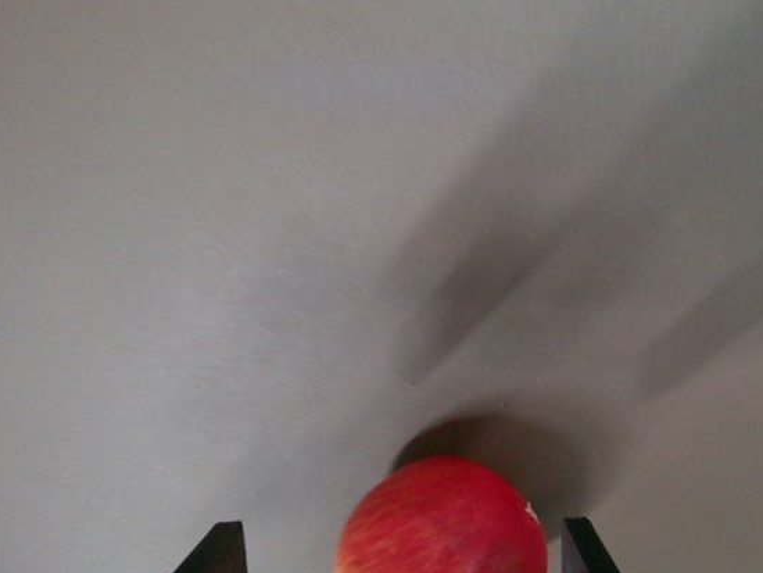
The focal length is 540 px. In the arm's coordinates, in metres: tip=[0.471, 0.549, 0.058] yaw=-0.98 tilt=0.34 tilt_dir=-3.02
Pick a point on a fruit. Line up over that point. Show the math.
Fruit: pixel (440, 562)
Going straight down, the gripper lands at: (408, 519)
Error right in the image ≈ 0.011 m
Error up in the image ≈ -0.006 m
Image right, in the arm's axes = (cos(yaw), sin(yaw)) = (cos(-0.98), sin(-0.98)) = (0.557, -0.830)
Image up, in the arm's axes = (-sin(yaw), cos(yaw)) = (0.830, 0.557)
Move = error right × image right + error up × image up = 0.011 × (0.557, -0.830) + (-0.006) × (0.830, 0.557) = (0.001, -0.012) m
New position = tip + move = (0.471, 0.549) + (0.001, -0.012) = (0.472, 0.537) m
Distance to move = √(0.001² + (-0.012)²) = 0.012 m
Lined up already (within 0.02 m)? 0.012 < 0.02, so yes
